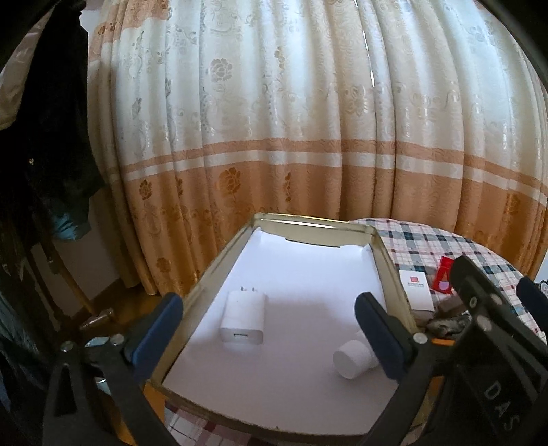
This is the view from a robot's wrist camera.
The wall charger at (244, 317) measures 37 mm across.
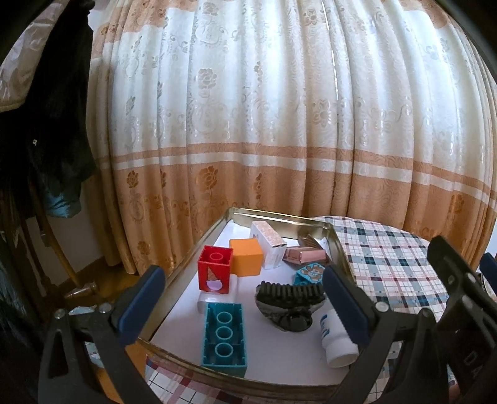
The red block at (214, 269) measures 32 mm across.
